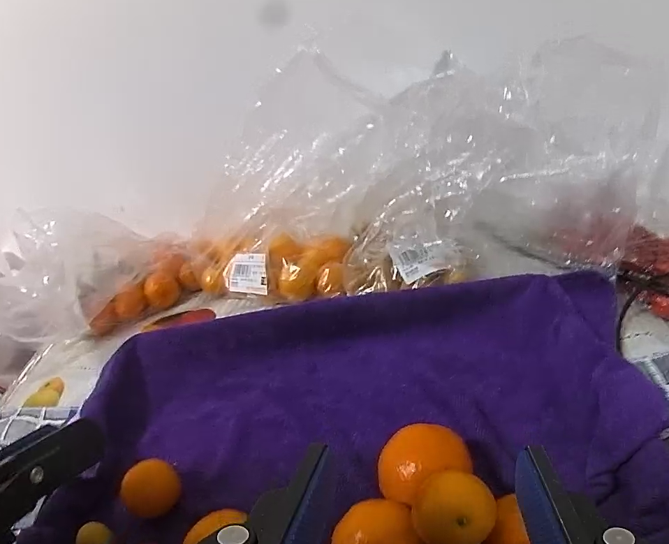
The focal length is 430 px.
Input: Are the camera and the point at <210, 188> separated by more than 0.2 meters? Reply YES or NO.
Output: YES.
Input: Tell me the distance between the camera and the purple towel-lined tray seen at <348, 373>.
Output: 0.276 meters.
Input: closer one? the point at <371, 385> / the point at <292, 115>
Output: The point at <371, 385>.
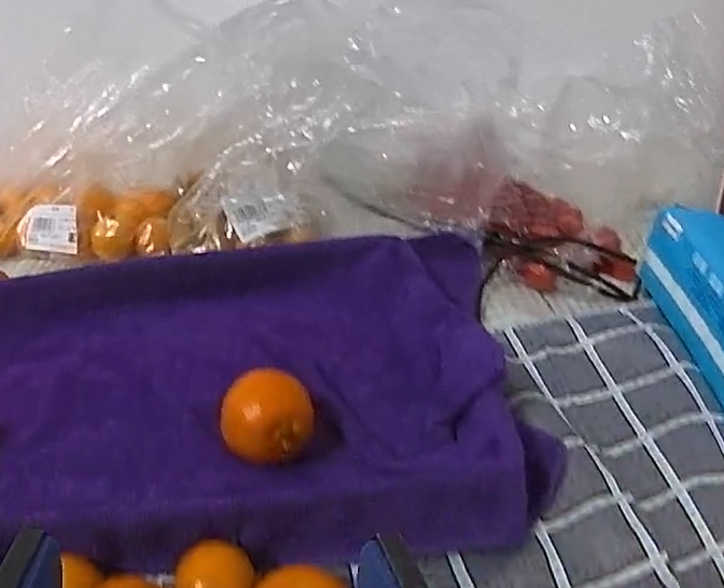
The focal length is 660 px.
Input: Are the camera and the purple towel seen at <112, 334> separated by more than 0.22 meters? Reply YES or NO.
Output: YES.
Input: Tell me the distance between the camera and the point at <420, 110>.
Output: 0.405 meters.
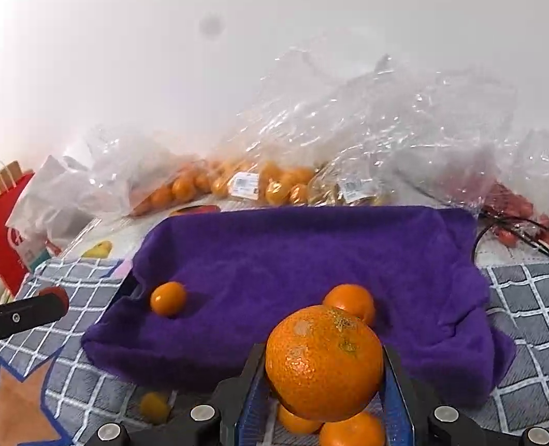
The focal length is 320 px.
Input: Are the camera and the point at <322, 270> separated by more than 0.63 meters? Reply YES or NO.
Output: NO.
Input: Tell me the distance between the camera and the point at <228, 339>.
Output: 0.258 meters.
